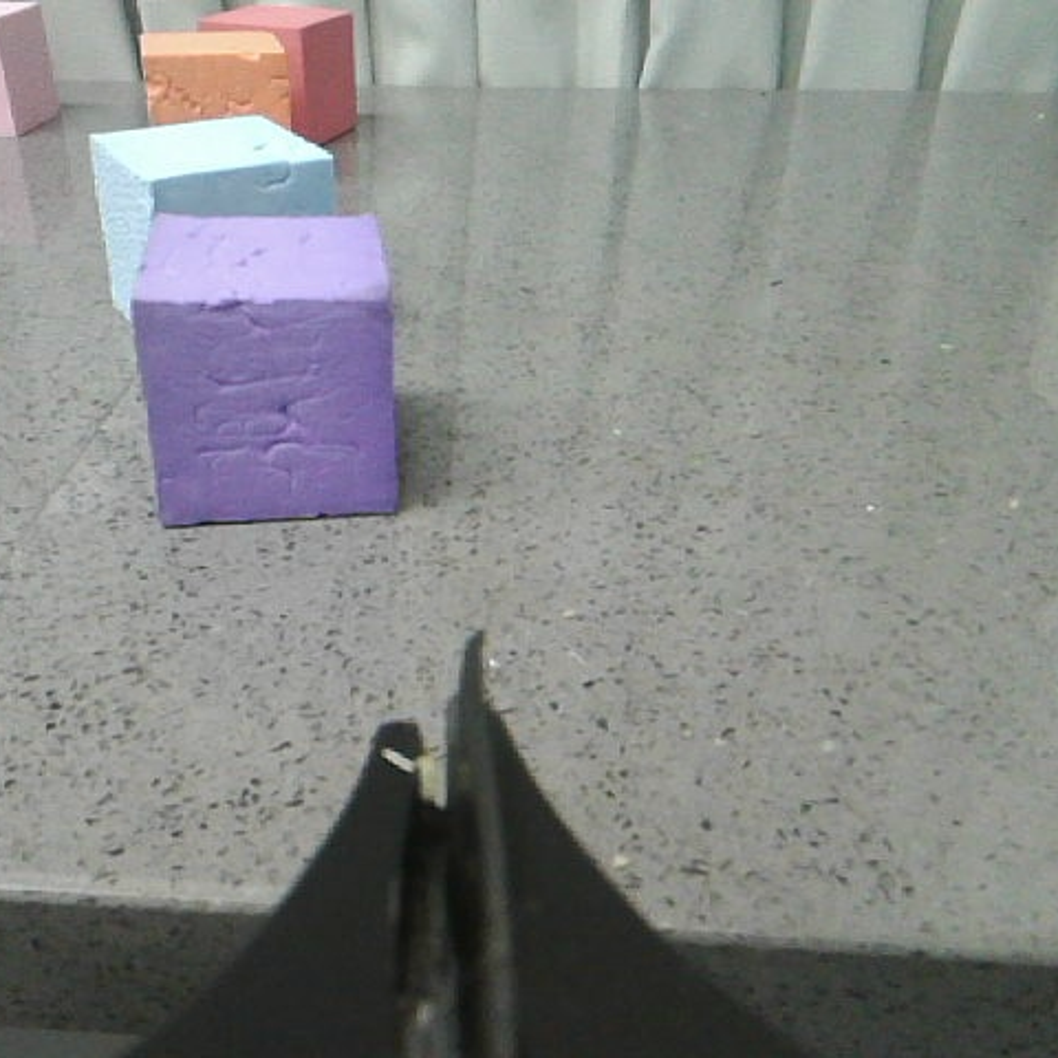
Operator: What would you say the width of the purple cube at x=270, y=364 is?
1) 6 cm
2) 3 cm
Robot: 1)
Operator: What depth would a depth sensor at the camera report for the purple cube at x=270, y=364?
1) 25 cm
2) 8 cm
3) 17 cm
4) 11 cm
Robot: 1)
